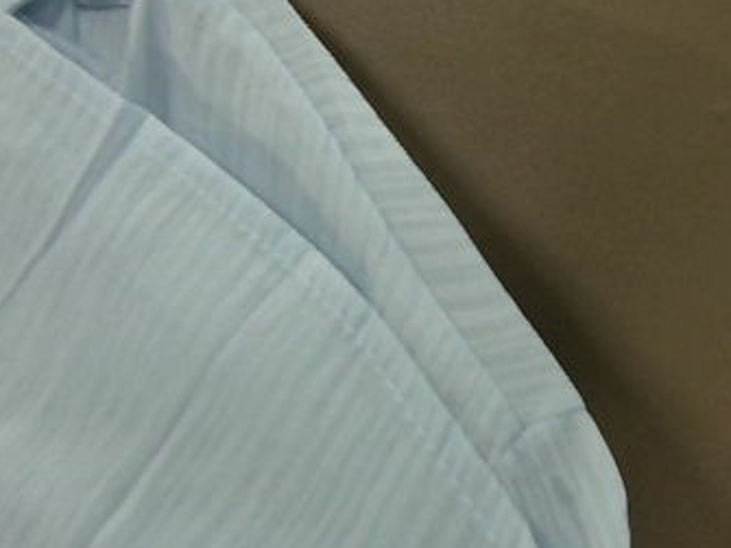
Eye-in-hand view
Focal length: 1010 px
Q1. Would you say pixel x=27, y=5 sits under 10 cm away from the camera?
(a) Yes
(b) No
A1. b

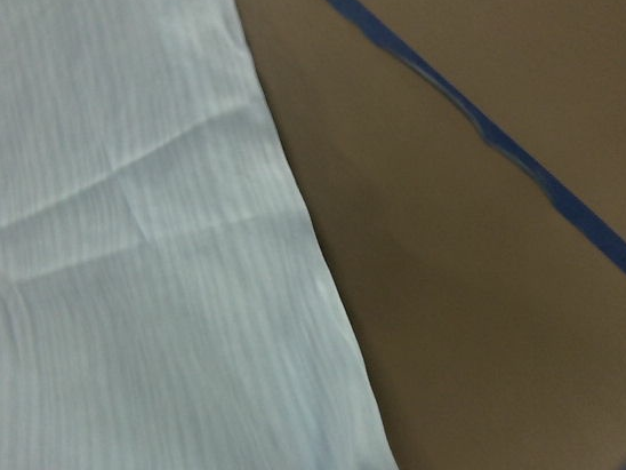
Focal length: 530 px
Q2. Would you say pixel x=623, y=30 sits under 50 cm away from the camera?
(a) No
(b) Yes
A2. b

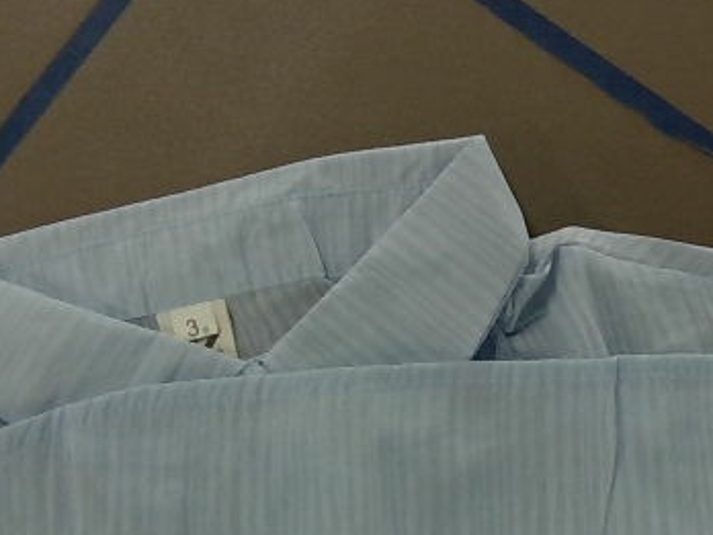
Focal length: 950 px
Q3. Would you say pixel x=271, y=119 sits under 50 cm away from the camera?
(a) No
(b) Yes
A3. b

